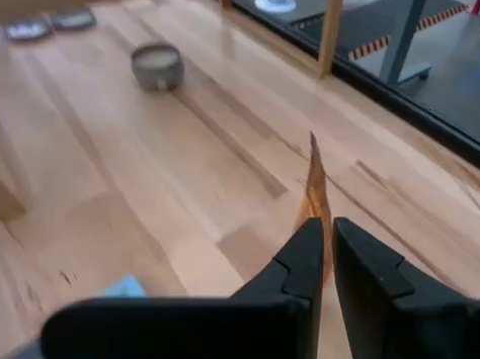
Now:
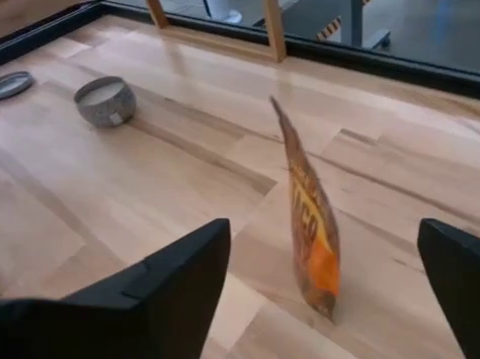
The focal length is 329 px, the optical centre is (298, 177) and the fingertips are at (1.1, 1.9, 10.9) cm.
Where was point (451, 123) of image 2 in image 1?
[454, 187]
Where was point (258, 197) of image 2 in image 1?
[268, 199]
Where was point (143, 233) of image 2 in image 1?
[161, 198]
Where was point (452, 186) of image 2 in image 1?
[436, 243]
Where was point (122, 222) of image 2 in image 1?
[144, 182]
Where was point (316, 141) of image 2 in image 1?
[332, 164]
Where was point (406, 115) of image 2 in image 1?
[418, 166]
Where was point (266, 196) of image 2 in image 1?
[276, 201]
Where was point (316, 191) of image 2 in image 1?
[322, 211]
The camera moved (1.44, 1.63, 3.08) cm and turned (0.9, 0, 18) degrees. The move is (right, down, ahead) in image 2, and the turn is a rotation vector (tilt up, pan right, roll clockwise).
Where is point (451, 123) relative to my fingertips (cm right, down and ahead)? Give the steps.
Match in image 1: (454, 187)
Lens distortion: small
With the camera's turn undone = (454, 187) rotated by (-0.9, 0, -18) degrees = (450, 143)
Disparity in y = 143 − 123 = 20 px
Pixels from centre = 143 − 177 = -34 px
Depth = (focal length × move down − pixels from centre × move ahead) / disparity = (329 × 1.63 − (-34) × 3.08) / 20 = (536.27 − (-104.72)) / 20 = 640.99 / 20 = 32.0 cm
Right of the camera = (x − centre x) × depth / focal length = (451 − 298) × 32.0 / 329 = 14.9 cm
Down from the camera = (y − centre y) × depth / focal length = (123 − 177) × 32.0 / 329 = -5.3 cm
From the fingertips = (right, down, depth) − fingertips = (14.9, -5.3, 32.0) − (1.1, 1.9, 10.9) = (13.8, -7.2, 21.1) cm
If I closed now, would that point be between the fingertips? no
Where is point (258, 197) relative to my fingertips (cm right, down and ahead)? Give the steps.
Match in image 1: (268, 199)
Lens distortion: small
With the camera's turn undone = (268, 199) rotated by (-0.9, 0, -18) degrees = (277, 212)
Disparity in x = 277 − 258 = 19 px
Pixels from centre = 277 − 298 = -21 px
Depth = (focal length × move right − pixels from centre × move ahead) / disparity = (329 × 1.44 − (-21) × 3.08) / 19 = (473.76 − (-64.68)) / 19 = 538.44 / 19 = 28.3 cm
Right of the camera = (x − centre x) × depth / focal length = (258 − 298) × 28.3 / 329 = -3.4 cm
Down from the camera = (y − centre y) × depth / focal length = (197 − 177) × 28.3 / 329 = 1.7 cm
From the fingertips = (right, down, depth) − fingertips = (-3.4, 1.7, 28.3) − (1.1, 1.9, 10.9) = (-4.5, -0.2, 17.4) cm
If I closed now, would that point be between the fingertips? no
